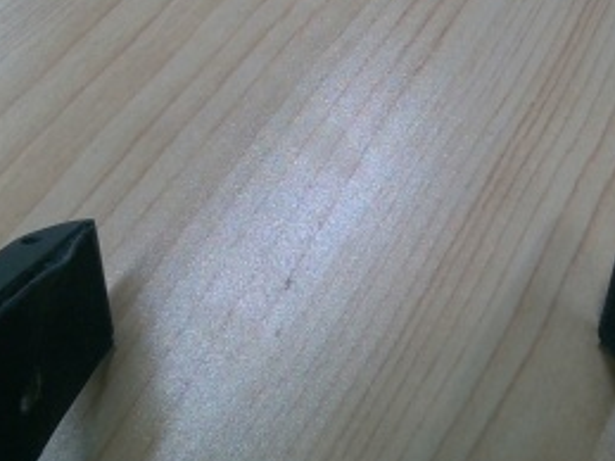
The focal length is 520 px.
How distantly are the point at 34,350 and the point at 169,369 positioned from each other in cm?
3.0

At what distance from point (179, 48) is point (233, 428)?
89 millimetres

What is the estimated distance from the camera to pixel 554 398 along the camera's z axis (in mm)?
91

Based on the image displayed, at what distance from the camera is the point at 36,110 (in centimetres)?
12.0

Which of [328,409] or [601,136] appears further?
[601,136]

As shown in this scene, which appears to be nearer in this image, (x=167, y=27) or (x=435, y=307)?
(x=435, y=307)

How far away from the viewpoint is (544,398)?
91mm

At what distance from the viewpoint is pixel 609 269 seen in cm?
10.1

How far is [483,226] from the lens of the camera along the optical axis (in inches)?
4.16

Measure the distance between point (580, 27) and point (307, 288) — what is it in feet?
0.316

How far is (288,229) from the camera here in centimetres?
10.6

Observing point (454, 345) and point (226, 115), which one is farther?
point (226, 115)

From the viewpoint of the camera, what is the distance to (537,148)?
11.3 centimetres

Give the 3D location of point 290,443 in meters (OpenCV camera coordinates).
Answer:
(-0.003, 0.037, 0.089)

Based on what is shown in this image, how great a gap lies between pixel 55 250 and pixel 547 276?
0.289 ft

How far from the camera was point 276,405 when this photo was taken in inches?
3.61

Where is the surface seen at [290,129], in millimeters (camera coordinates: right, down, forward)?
(-4, -22, 116)

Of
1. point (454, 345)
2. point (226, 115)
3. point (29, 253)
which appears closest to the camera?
point (29, 253)

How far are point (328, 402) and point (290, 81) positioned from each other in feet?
0.238

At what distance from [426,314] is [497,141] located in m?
0.044

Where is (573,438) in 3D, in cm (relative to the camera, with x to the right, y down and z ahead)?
(4.7, 3.7, 8.8)

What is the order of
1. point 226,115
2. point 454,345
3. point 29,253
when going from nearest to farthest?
point 29,253, point 454,345, point 226,115

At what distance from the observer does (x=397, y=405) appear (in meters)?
0.091
